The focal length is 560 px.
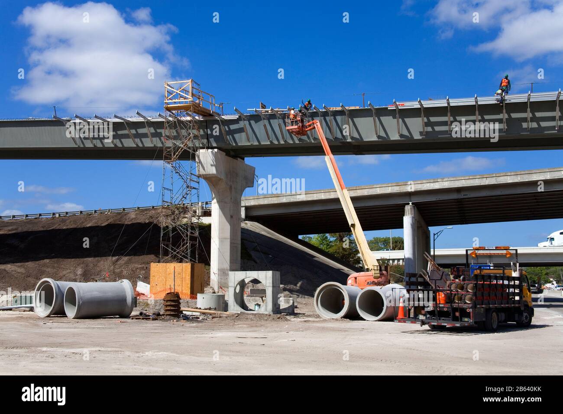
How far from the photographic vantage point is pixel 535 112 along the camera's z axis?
113ft

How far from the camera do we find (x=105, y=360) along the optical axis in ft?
40.9

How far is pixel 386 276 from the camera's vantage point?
31.6m

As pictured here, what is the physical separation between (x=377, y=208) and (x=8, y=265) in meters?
33.8

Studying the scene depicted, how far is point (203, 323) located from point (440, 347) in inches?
495

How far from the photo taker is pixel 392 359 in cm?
1353

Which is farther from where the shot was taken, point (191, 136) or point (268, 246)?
point (268, 246)

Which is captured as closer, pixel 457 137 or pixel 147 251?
pixel 457 137

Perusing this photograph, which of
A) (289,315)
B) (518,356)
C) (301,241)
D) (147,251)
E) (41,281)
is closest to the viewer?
(518,356)

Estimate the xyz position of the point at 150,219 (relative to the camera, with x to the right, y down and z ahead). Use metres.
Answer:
(-13.19, 1.24, 55.97)

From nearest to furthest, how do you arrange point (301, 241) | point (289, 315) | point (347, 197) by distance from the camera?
1. point (289, 315)
2. point (347, 197)
3. point (301, 241)

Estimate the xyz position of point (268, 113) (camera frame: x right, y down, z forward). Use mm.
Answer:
(-898, -6594, 39219)

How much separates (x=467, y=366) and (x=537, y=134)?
26.5 m

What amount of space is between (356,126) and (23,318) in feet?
77.4

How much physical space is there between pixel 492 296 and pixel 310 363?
12174 mm

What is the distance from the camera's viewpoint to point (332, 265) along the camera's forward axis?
60.4m

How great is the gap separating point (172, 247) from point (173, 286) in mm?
7527

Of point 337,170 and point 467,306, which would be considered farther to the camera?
point 337,170

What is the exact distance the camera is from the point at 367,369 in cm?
1168

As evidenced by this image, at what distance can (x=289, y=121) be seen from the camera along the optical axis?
38688 mm

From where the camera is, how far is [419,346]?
1670 centimetres

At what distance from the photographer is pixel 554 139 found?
36.0m

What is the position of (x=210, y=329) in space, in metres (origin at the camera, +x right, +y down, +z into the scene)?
(-2.88, 5.00, 22.70)
